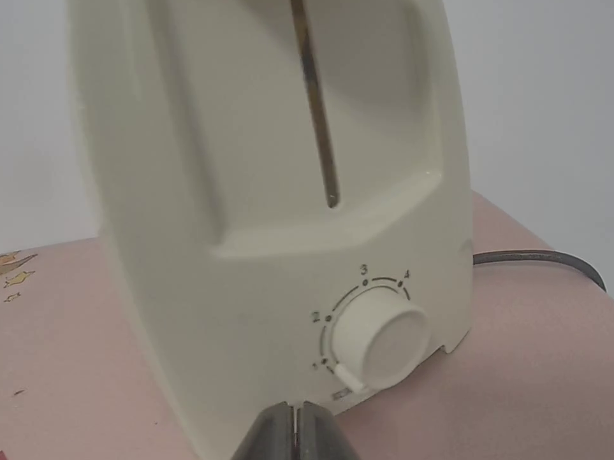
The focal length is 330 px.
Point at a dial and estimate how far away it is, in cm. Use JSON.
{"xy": [378, 345], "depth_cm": 8.7}
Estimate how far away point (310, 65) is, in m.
0.08
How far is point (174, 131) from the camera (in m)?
0.07
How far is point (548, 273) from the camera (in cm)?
16.9
